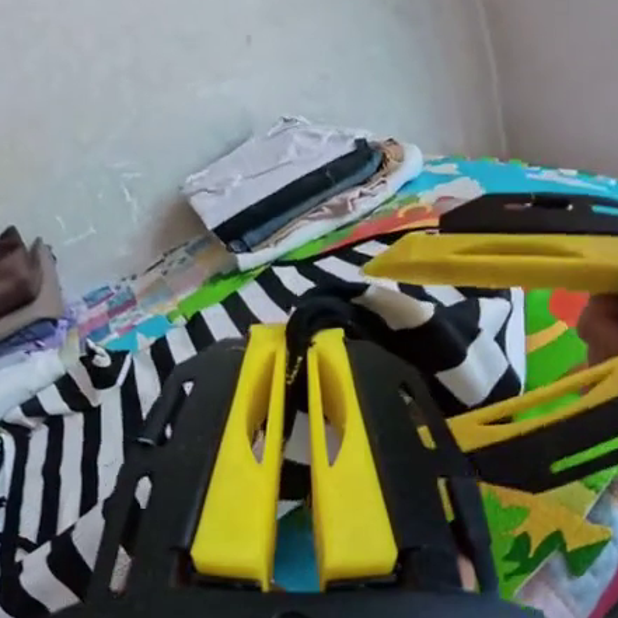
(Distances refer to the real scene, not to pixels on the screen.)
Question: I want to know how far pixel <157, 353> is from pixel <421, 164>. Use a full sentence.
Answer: Pixel <157, 353> and pixel <421, 164> are 722 mm apart.

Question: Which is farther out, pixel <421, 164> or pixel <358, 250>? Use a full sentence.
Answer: Of pixel <421, 164> and pixel <358, 250>, the one with the larger depth is pixel <421, 164>.

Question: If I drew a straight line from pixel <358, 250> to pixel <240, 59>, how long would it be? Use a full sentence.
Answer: Pixel <358, 250> and pixel <240, 59> are 736 mm apart.

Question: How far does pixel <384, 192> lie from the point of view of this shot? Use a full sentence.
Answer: Pixel <384, 192> has a depth from the camera of 845 mm.

